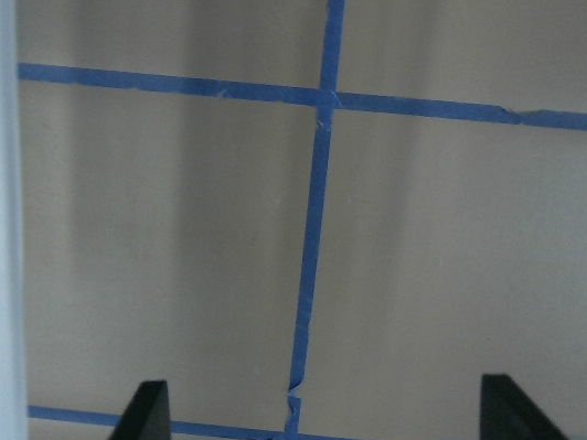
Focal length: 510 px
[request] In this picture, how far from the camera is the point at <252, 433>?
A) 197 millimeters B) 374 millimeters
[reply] B) 374 millimeters
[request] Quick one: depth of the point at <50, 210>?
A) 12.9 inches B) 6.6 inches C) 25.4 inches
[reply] A) 12.9 inches
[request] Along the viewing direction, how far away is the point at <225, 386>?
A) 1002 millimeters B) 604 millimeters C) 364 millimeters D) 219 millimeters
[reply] C) 364 millimeters
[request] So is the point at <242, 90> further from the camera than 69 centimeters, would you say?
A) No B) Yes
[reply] A) No
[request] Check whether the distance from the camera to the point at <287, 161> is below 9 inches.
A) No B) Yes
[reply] A) No
